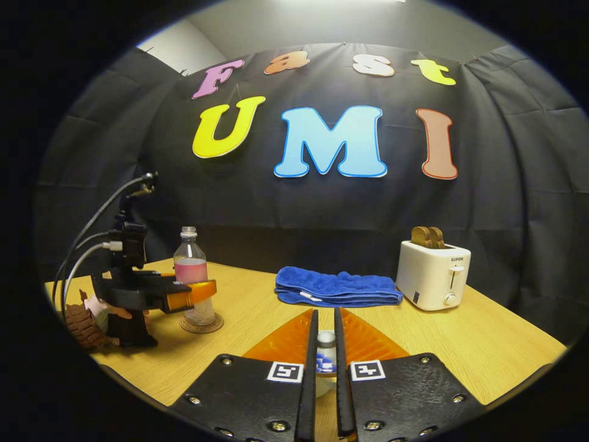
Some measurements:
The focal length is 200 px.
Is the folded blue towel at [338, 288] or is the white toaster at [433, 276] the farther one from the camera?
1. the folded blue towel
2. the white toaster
1
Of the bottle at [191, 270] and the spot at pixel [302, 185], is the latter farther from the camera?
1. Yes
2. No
1
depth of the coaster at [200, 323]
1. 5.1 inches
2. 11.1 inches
2
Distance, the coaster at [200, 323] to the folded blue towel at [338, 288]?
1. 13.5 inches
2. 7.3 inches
1
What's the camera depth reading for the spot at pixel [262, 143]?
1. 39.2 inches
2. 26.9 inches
2
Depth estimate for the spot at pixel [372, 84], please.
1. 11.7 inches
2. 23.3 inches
2
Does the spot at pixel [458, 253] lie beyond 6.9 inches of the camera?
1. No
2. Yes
2
